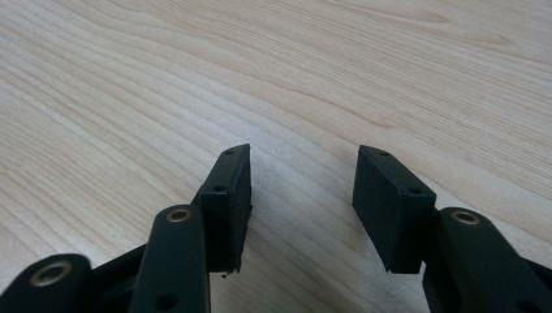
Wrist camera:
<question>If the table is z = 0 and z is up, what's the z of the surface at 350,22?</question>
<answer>0.0 centimeters</answer>
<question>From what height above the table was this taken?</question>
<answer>10.4 centimeters</answer>
